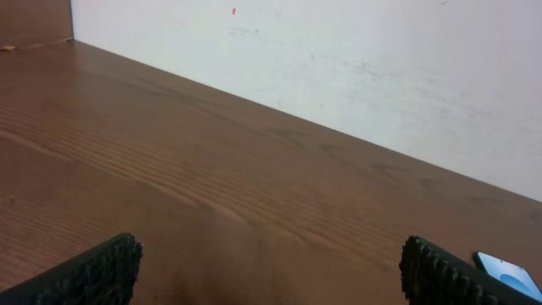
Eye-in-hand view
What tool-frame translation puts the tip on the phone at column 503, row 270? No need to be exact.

31 cm right, 23 cm down and 19 cm forward in the hand's frame.

